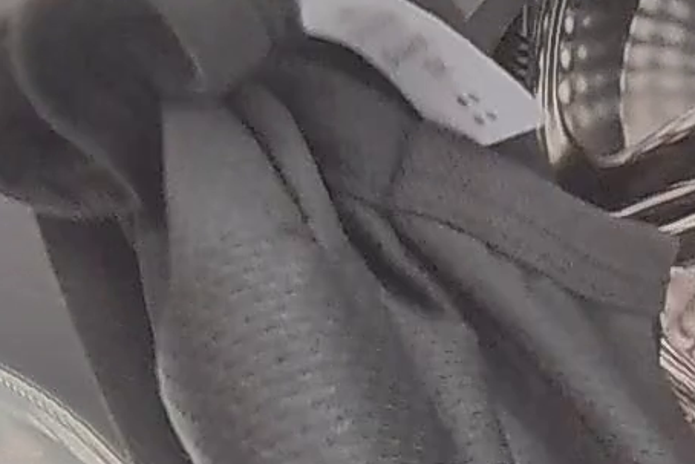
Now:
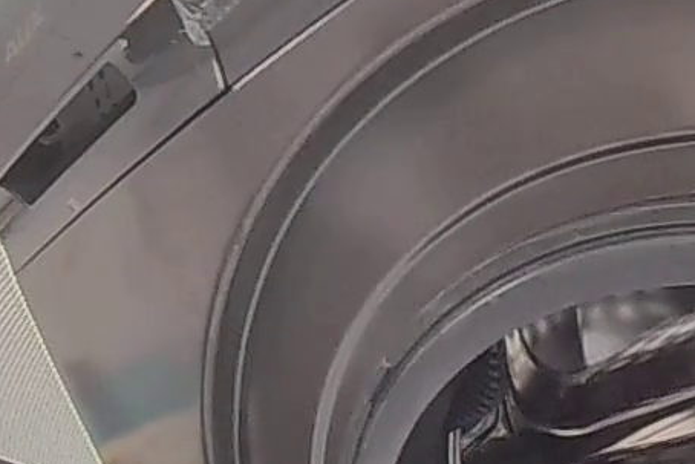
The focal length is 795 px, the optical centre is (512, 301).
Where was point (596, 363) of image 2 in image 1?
[635, 143]
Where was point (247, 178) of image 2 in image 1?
out of view
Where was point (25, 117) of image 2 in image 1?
out of view
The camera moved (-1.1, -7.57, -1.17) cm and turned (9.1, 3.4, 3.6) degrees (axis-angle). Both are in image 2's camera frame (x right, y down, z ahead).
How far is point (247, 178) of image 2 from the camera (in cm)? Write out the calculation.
Same point in image 1: out of view, so can't triangulate
Depth ≈ 27.1 cm
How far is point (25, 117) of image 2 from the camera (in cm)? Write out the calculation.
Same point in image 1: out of view, so can't triangulate
Depth ≈ 31.3 cm
